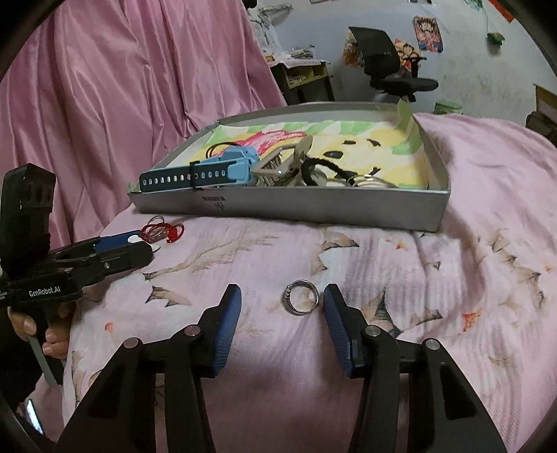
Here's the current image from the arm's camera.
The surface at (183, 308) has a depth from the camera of eleven centimetres.
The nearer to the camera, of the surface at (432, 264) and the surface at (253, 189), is the surface at (432, 264).
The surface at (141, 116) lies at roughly forty-five centimetres from the camera.
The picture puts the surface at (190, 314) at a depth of eleven centimetres.
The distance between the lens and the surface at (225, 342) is eight centimetres.
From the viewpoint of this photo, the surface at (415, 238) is twelve centimetres away.
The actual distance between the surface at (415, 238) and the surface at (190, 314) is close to fifteen centimetres.
